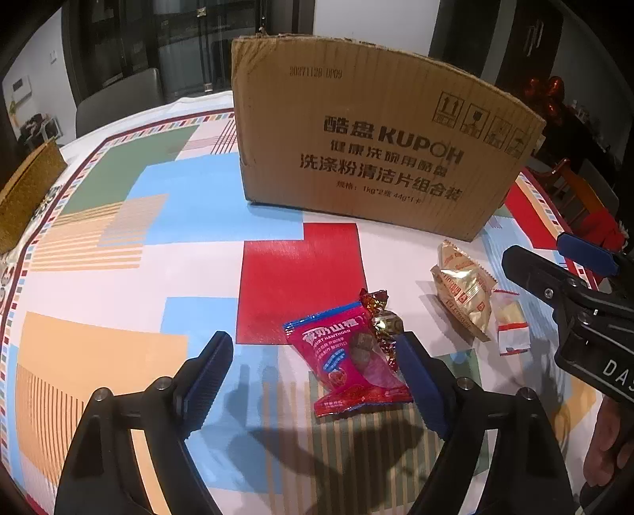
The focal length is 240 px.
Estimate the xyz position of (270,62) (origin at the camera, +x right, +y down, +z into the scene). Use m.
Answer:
(-0.027, -0.129, 0.110)

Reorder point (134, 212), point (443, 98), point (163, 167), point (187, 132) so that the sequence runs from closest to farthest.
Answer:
point (443, 98) → point (134, 212) → point (163, 167) → point (187, 132)

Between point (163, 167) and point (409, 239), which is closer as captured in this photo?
point (409, 239)

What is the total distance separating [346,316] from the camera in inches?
6.21

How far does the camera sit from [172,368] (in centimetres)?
13.9

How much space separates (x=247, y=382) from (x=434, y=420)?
4.54 inches

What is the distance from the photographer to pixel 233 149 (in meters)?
0.285

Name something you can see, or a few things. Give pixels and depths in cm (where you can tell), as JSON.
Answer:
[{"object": "woven brown box", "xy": [27, 194]}, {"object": "red hawthorn snack packet", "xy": [348, 363], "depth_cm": 12.4}, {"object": "patterned tablecloth", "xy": [159, 246], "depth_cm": 19.3}, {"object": "open cardboard box", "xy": [380, 151], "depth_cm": 15.6}]

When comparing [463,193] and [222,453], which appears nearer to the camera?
[222,453]

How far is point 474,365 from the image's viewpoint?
15.2 cm

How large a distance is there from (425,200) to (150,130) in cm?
50.0

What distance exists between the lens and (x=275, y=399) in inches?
5.37

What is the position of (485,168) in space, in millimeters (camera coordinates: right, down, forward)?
(132, -78, 142)

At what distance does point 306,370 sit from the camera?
0.148 meters

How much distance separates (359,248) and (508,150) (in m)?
0.151

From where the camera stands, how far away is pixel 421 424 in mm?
129

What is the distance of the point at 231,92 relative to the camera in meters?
0.442

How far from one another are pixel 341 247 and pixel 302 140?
0.092m
